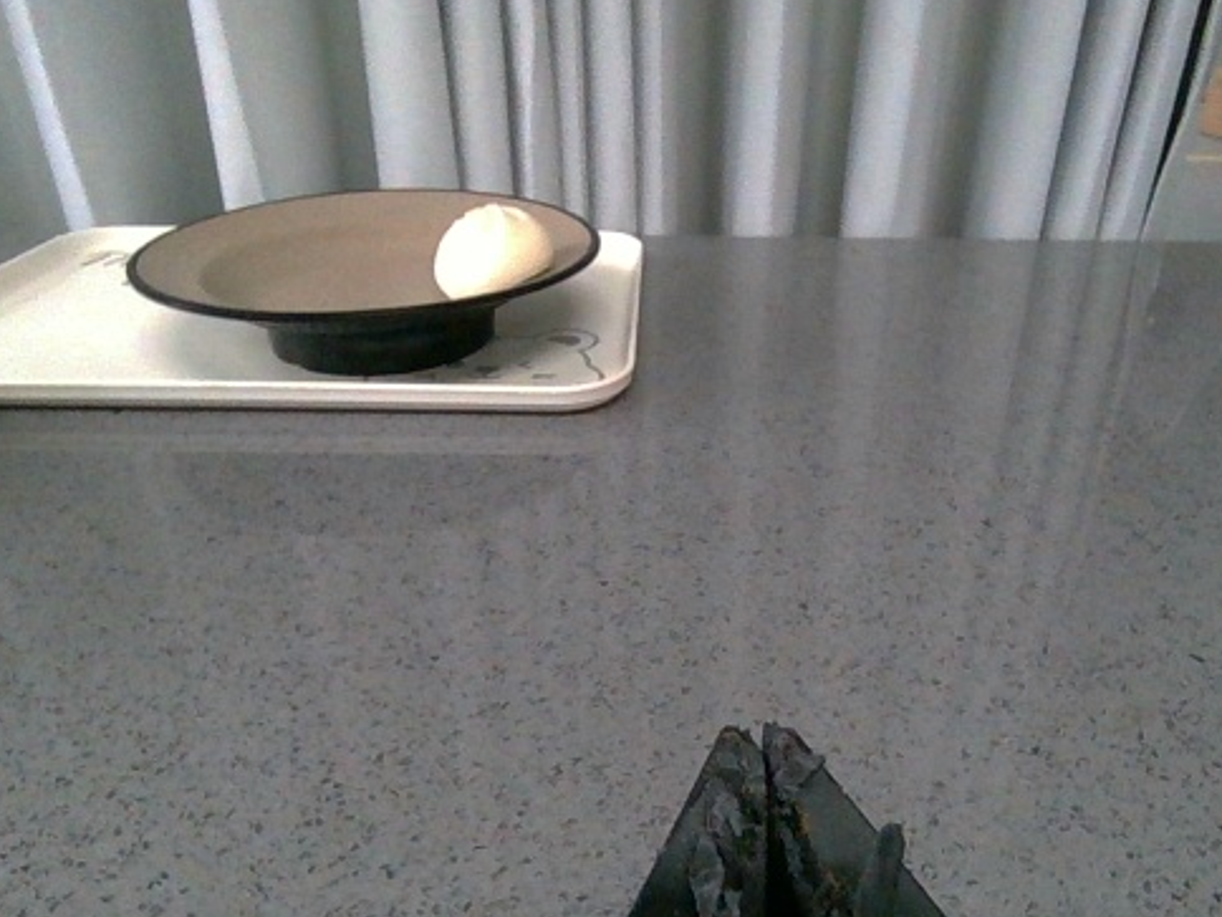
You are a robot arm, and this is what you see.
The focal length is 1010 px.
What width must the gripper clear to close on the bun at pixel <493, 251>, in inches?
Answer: 2.2in
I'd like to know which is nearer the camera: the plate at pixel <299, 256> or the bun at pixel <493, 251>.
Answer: The bun
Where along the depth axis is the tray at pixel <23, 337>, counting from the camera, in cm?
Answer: 52.2cm
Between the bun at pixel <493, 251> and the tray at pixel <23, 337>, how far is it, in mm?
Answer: 263mm
